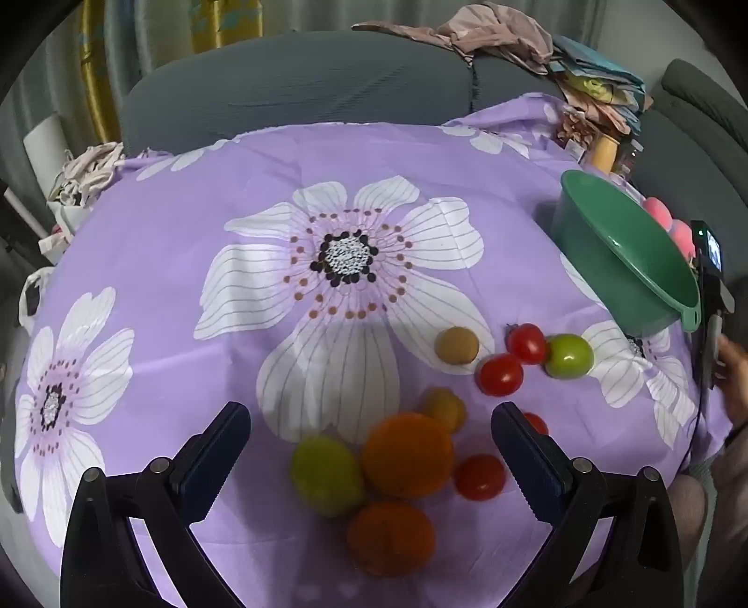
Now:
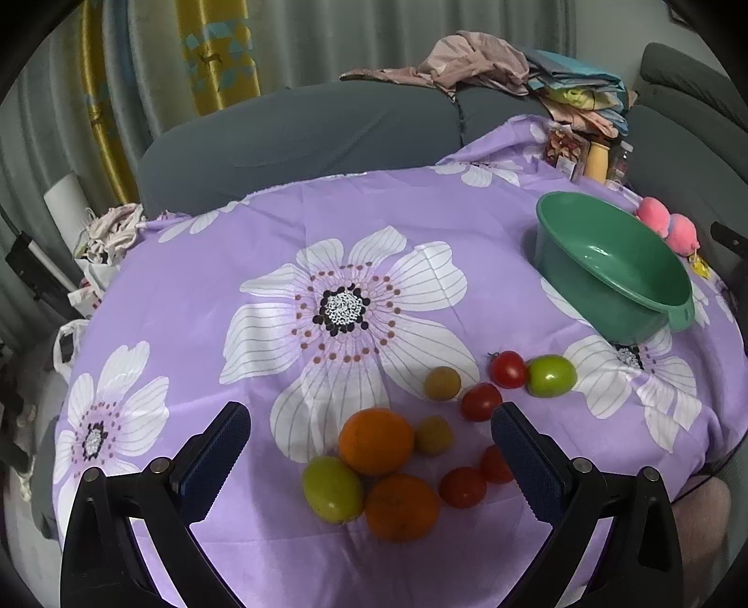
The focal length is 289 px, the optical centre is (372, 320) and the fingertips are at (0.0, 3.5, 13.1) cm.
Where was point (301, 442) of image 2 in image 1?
[293, 414]
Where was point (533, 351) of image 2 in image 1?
[551, 327]
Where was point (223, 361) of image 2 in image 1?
[200, 311]
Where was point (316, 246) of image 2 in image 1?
[315, 187]
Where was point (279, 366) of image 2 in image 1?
[269, 319]
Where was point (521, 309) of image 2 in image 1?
[538, 282]
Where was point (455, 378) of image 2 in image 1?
[473, 342]
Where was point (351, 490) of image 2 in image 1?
[348, 476]
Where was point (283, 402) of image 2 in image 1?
[272, 364]
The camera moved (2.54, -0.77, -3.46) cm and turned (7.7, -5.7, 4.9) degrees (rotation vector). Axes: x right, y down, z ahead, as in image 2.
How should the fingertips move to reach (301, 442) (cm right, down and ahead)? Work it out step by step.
Same point in image 1: (293, 414)
Lens distortion: too large to triangulate
Depth by eye ≈ 18.2 cm
Right of the camera ≈ -4.9 cm
Down from the camera ≈ 8.4 cm
Offset = (right, down, depth) − fingertips = (-4.9, 8.4, 18.2) − (0.0, 3.5, 13.1) = (-4.9, 4.9, 5.1) cm
Would the fingertips close on that exact spot? no
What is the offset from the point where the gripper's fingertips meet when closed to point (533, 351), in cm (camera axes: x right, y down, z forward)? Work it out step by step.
Same point in image 1: (551, 327)
Lens distortion: too large to triangulate
Depth by eye ≈ 21.6 cm
Right of the camera ≈ 13.6 cm
Down from the camera ≈ 2.6 cm
Offset = (right, down, depth) − fingertips = (13.6, 2.6, 21.6) − (0.0, 3.5, 13.1) = (13.6, -0.9, 8.5) cm
Would the fingertips close on that exact spot? no
